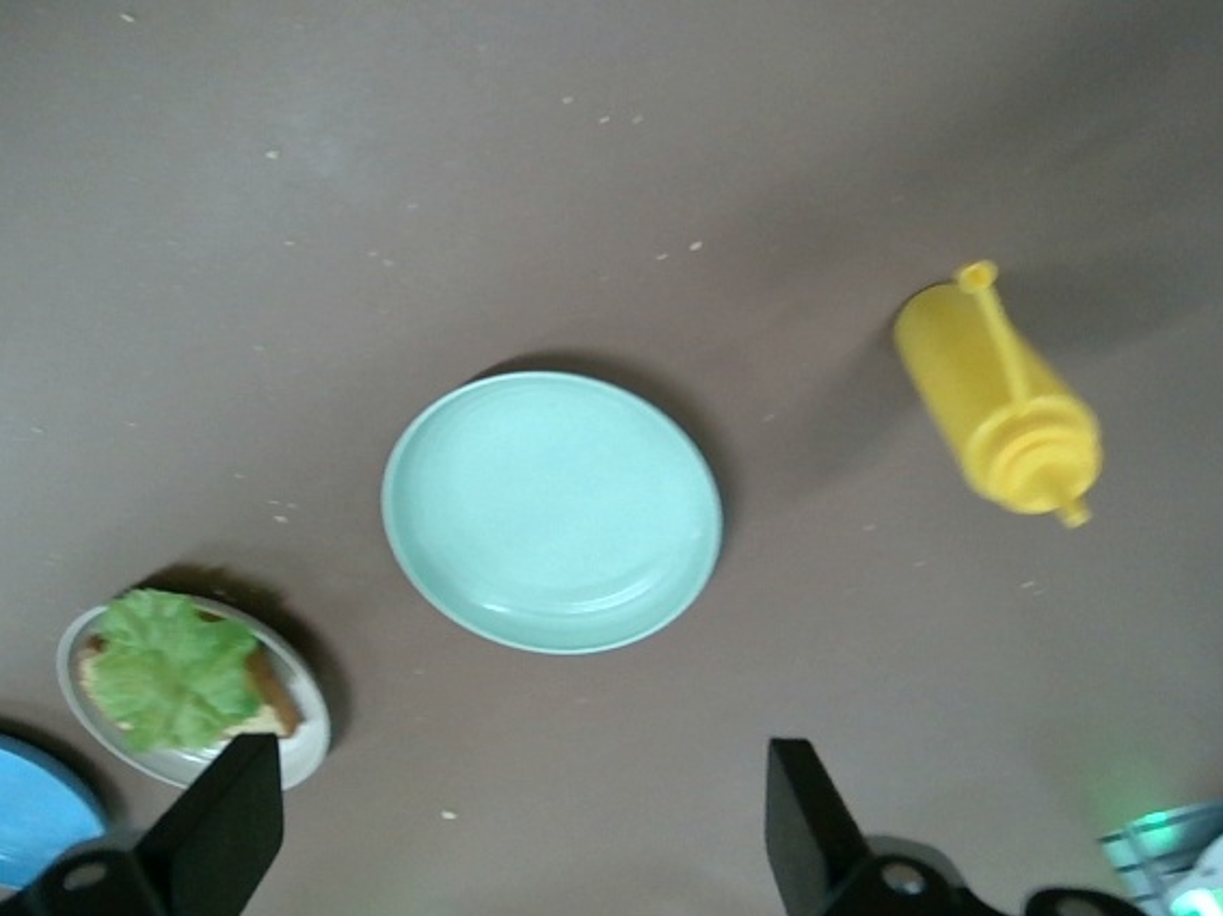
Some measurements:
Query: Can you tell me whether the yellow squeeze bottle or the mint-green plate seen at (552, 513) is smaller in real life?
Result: yellow squeeze bottle
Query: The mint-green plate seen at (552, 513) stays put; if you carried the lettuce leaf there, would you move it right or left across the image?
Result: right
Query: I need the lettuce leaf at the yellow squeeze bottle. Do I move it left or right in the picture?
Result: right
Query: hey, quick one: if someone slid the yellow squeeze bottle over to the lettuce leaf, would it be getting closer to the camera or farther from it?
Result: farther
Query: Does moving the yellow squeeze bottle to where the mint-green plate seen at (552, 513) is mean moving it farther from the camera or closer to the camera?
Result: farther
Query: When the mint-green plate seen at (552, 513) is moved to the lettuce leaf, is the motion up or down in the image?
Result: down
